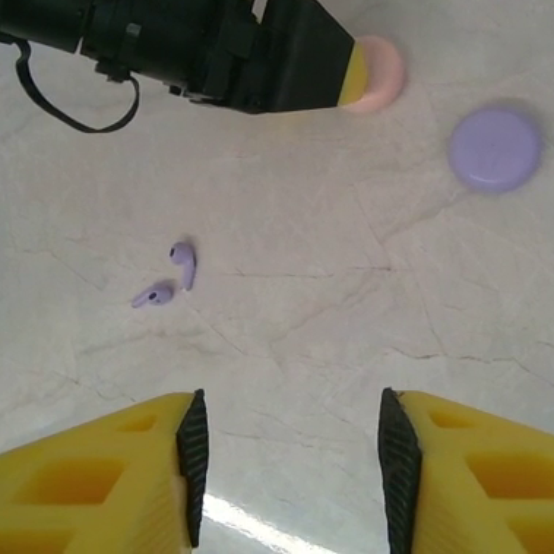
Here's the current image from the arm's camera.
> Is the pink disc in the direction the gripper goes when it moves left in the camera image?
No
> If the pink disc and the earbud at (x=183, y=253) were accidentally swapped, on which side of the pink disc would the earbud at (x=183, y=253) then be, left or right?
Right
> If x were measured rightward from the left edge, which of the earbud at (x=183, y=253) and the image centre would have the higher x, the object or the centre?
The centre
